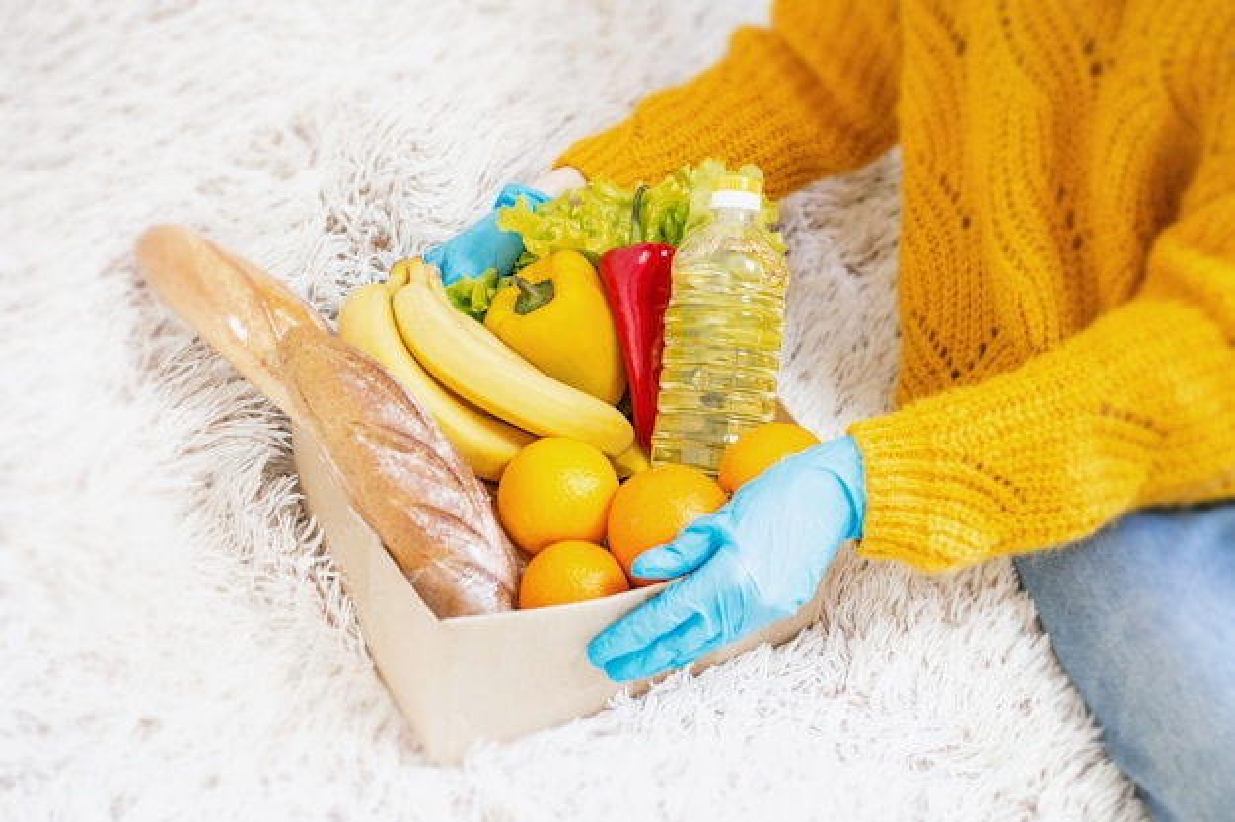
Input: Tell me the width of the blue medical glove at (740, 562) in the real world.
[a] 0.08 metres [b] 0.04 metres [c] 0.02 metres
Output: [a]
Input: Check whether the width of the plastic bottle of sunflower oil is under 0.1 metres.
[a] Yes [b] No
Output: [a]
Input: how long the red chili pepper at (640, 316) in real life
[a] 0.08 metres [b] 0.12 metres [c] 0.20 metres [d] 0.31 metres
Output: [c]
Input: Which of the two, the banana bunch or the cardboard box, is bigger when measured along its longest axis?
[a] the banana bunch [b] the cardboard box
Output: [b]
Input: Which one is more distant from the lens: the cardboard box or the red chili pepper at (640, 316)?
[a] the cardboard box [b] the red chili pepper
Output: [b]
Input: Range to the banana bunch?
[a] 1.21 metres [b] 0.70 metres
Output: [a]
